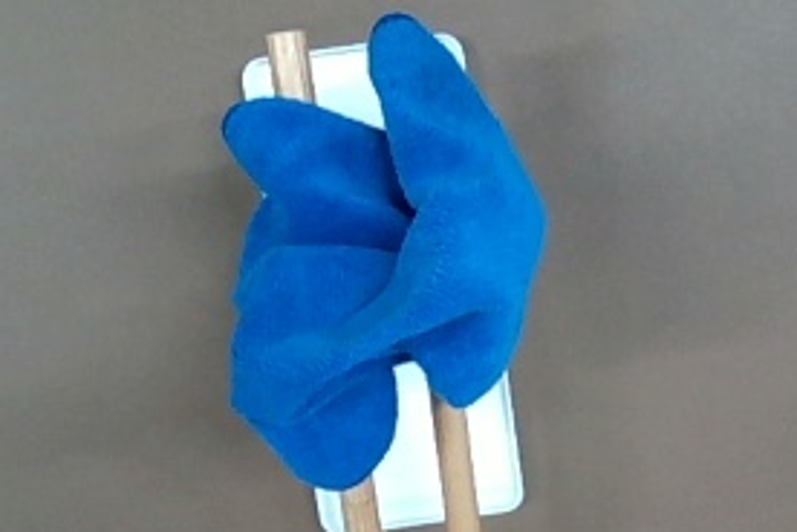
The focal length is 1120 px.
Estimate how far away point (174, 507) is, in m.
0.578
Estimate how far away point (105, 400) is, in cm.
56.3
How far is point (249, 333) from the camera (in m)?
0.394
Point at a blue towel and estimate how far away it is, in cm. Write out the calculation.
Position in the image: (411, 290)
Edge pixels: (256, 103), (464, 405)
Size in pixels = √((464 - 256)² + (405 - 103)²) = 367 px
Real size ≈ 13.2 cm
Depth = focal length × real size / size in pixels = 1120 × 13.2 / 367 = 40.3 cm
